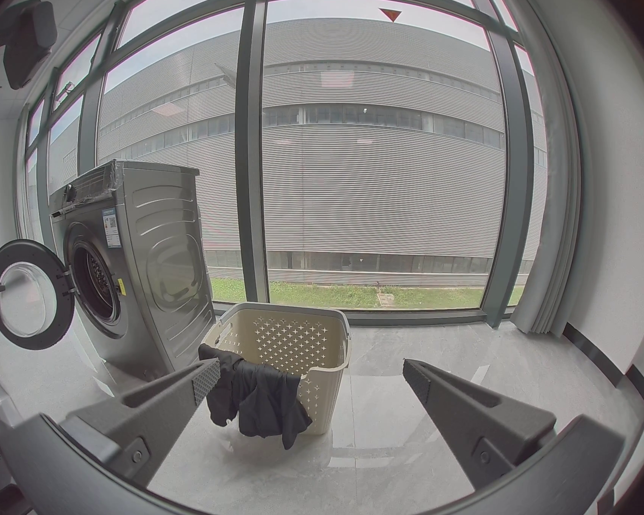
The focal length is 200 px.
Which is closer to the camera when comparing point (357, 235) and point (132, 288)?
point (132, 288)

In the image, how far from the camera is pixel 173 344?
1.813 ft

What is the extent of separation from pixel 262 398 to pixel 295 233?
779mm

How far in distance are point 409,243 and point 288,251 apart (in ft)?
2.13

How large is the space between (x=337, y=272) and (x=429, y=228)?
55.8 centimetres

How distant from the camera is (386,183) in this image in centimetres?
92.8

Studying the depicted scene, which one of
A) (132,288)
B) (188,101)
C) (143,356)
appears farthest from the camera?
(188,101)

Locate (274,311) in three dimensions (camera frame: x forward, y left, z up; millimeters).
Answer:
(635, 160, -183)

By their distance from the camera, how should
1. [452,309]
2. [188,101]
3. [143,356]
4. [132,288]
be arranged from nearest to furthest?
[132,288] → [143,356] → [188,101] → [452,309]

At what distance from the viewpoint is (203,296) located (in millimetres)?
769

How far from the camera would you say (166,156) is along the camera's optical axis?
2.899ft

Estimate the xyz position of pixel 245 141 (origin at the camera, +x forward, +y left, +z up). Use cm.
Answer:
(75.6, 32.8, 51.7)

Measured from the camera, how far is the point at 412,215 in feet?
3.20

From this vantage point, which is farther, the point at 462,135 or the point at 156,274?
the point at 462,135

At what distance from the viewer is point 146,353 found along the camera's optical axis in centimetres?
48.2

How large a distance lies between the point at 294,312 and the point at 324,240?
483mm

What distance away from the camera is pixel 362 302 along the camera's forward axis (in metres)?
1.12

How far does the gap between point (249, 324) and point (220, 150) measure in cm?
89.1

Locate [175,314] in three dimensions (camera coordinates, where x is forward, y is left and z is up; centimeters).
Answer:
(57.9, 52.5, -20.6)

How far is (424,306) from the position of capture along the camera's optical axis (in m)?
1.13

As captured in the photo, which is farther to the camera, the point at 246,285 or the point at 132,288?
the point at 246,285

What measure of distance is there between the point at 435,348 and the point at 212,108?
1759 millimetres

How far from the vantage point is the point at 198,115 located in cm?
82.5
